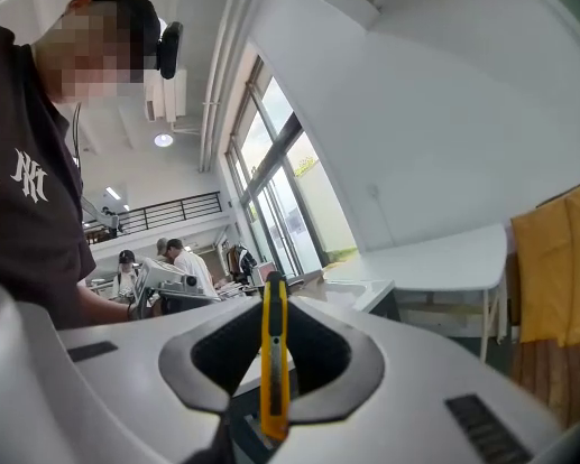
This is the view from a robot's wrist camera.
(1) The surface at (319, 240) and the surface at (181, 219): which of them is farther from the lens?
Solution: The surface at (181, 219).
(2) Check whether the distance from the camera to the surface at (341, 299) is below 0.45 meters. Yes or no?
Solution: No.
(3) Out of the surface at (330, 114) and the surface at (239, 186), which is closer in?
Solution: The surface at (330, 114).
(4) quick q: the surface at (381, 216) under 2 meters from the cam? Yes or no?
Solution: Yes.
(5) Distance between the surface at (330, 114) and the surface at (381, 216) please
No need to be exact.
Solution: ~1.1 meters.
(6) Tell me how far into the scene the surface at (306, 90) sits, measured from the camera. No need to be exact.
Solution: ~1.5 meters.
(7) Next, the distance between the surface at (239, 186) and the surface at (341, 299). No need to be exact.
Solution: ~4.7 meters.
